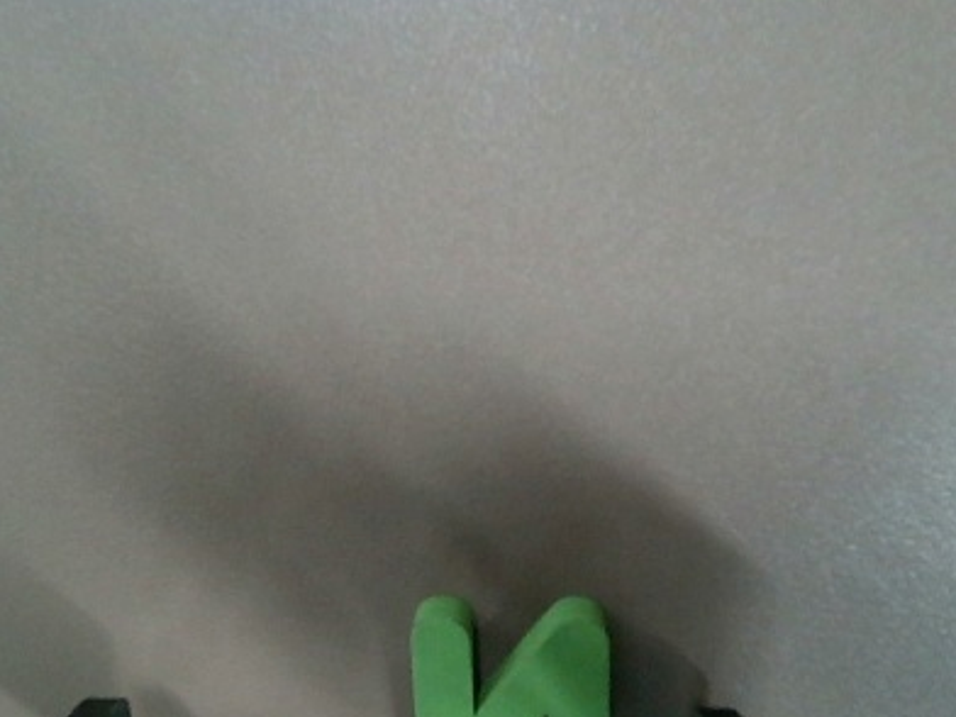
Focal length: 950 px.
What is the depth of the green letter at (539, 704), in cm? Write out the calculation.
Actual size: about 2.9 cm
Opposite edges: (415, 704), (608, 704)
Size in pixels = 608 - 415 = 193 px
Depth = focal length * actual size / size in pixels = 950 * 2.9 / 193 = 14.3 cm
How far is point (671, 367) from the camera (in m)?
0.137
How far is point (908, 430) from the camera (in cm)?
13.6
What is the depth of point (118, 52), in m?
0.132
